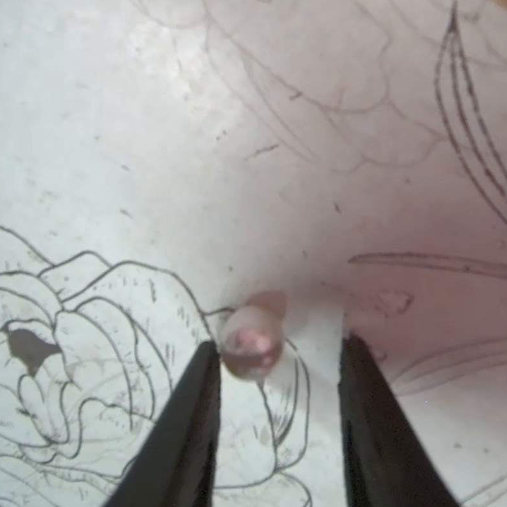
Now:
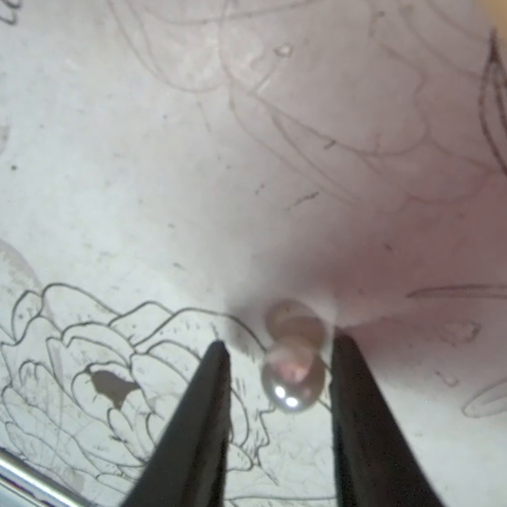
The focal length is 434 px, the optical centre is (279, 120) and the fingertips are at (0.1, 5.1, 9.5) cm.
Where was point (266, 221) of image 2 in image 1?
[223, 170]
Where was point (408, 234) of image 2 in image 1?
[357, 196]
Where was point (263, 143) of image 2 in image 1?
[232, 88]
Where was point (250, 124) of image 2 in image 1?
[222, 67]
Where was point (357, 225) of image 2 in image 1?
[310, 183]
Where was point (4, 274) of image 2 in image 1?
out of view
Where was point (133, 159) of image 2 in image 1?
[97, 91]
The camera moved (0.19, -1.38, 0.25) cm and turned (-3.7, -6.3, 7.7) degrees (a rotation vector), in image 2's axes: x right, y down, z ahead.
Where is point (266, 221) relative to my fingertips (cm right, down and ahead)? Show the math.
Same point in image 1: (223, 170)
Lens distortion: small
Without the rotation = (223, 170) rotated by (3.7, 6.3, -7.7) degrees = (276, 145)
Parallax in y = 145 - 221 = -76 px
Pixels from centre = 145 - 120 = 25 px
Depth = (focal length · move down - pixels from centre · move ahead) / parallax = (434 · (-1.38) - 25 · 0.25) / (-76) = (-598.92 - 6.25) / (-76) = -605.17 / (-76) = 8.0 cm
Right of the camera ≈ -0.2 cm
Down from the camera ≈ 1.7 cm
Offset = (right, down, depth) - fingertips = (-0.2, 1.7, 8.0) - (0.1, 5.1, 9.5) = (-0.3, -3.4, -1.5) cm
Between the fingers? no
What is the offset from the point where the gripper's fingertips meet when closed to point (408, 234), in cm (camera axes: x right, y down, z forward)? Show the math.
Same point in image 1: (357, 196)
Lens distortion: small
Without the rotation = (357, 196) rotated by (3.7, 6.3, -7.7) degrees = (414, 155)
Parallax in y = 155 - 234 = -79 px
Pixels from centre = 155 - 120 = 35 px
Depth = (focal length · move down - pixels from centre · move ahead) / parallax = (434 · (-1.38) - 35 · 0.25) / (-79) = (-598.92 - 8.75) / (-79) = -607.67 / (-79) = 7.7 cm
Right of the camera = (x - centre x) · depth / focal length = (408 - 279) · 7.7 / 434 = 2.3 cm
Down from the camera = (y - centre y) · depth / focal length = (234 - 120) · 7.7 / 434 = 2.0 cm
Offset = (right, down, depth) - fingertips = (2.3, 2.0, 7.7) - (0.1, 5.1, 9.5) = (2.2, -3.1, -1.8) cm
Between the fingers? no
